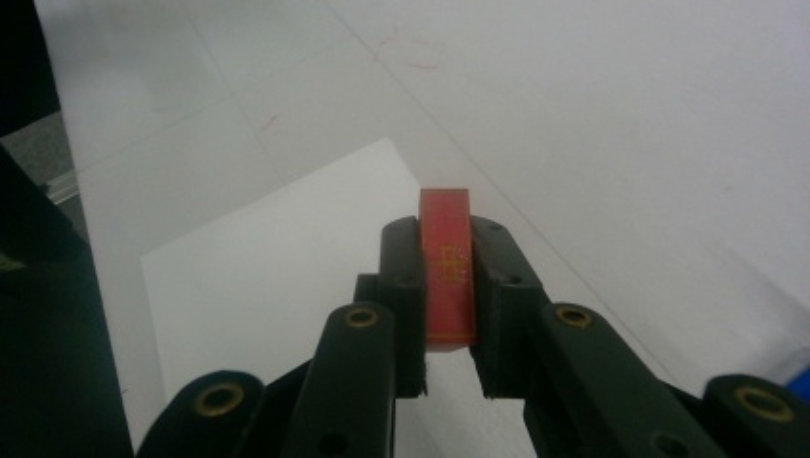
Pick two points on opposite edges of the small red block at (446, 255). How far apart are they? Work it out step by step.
Real span: about 3.6 cm
Opposite edges: (443, 190), (452, 348)
Apparent span = sqrt((452 - 443)^2 + (348 - 190)^2) = 158 px
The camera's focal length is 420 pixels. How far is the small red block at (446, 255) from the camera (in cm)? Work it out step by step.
Distance = focal length * real span / apparent span = 420 * 3.6 / 158 = 9.6 cm
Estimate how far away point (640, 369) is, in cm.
5.8
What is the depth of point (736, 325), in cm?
16.6
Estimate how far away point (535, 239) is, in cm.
19.5
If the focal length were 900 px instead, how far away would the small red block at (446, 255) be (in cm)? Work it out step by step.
Distance = focal length * real span / apparent span = 900 * 3.6 / 158 = 20.5 cm
